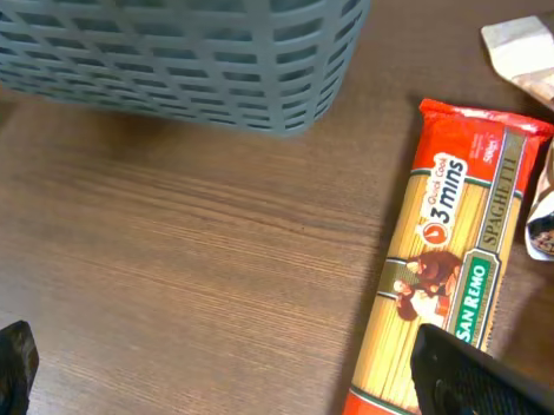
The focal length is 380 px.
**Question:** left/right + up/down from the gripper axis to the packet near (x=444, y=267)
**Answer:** Right: 16.4 centimeters, down: 9.2 centimeters.

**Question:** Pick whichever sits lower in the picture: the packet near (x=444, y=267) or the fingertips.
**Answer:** The fingertips.

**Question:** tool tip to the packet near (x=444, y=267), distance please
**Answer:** 25.3 centimeters.

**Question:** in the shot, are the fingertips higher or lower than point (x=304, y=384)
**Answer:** Higher.

